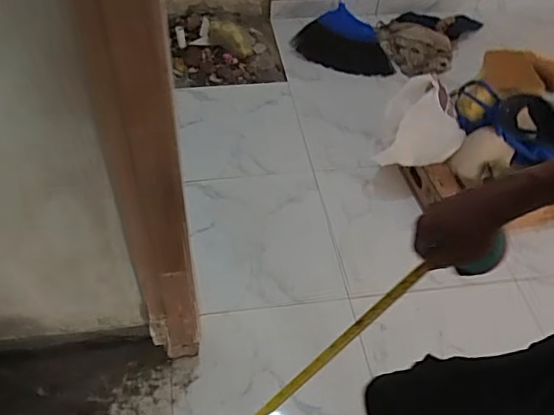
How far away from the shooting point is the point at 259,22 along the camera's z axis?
2175 mm

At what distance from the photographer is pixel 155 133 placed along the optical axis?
738 millimetres

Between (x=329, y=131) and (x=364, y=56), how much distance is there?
0.408 meters

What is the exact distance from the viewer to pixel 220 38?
80.09 inches

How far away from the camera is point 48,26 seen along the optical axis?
0.661 metres

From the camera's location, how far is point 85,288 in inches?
43.29

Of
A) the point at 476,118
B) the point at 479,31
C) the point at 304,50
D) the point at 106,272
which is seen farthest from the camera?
the point at 479,31

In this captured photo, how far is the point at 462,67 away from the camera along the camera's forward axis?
2.134m

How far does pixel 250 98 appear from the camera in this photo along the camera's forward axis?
194.1 cm

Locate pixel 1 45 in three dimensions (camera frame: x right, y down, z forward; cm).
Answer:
(-35.1, -20.7, 66.7)

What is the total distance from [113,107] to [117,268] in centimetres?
49.8

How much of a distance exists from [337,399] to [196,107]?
1.094 metres

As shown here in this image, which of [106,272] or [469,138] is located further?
[469,138]

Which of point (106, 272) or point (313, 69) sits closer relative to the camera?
point (106, 272)

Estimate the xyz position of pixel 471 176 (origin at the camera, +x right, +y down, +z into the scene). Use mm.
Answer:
(573, -90, 1581)

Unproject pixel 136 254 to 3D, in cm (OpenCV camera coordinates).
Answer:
(-24.7, 8.2, 92.7)

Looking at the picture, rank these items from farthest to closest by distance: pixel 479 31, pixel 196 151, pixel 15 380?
1. pixel 479 31
2. pixel 196 151
3. pixel 15 380

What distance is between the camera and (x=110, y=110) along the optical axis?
666mm

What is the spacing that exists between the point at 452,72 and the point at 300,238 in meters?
1.025

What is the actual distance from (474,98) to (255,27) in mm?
982

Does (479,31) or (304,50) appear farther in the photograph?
(479,31)

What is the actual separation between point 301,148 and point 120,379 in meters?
0.922

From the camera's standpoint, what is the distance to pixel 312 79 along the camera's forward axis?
6.537 ft
